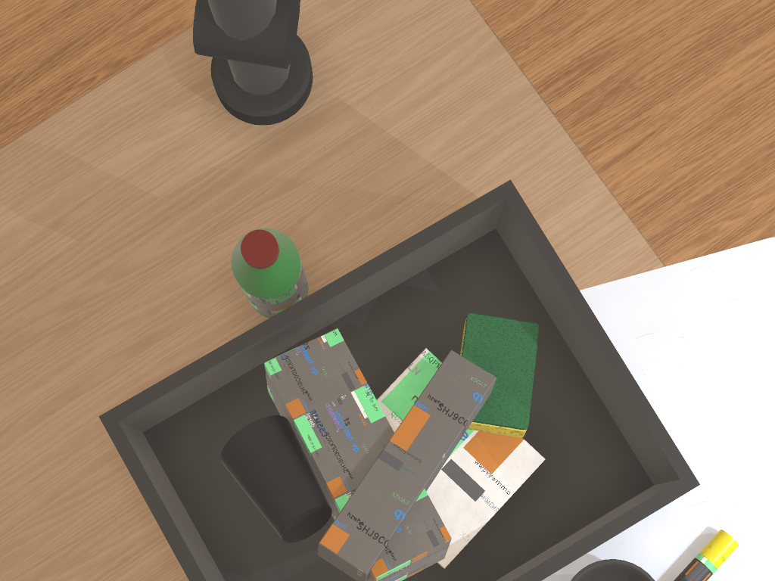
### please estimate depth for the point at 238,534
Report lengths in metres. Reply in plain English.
About 1.26 m from the camera.

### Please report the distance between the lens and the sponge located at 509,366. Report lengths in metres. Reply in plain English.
1.22 m from the camera.

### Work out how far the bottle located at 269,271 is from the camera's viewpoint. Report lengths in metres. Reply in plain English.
Around 1.15 m.

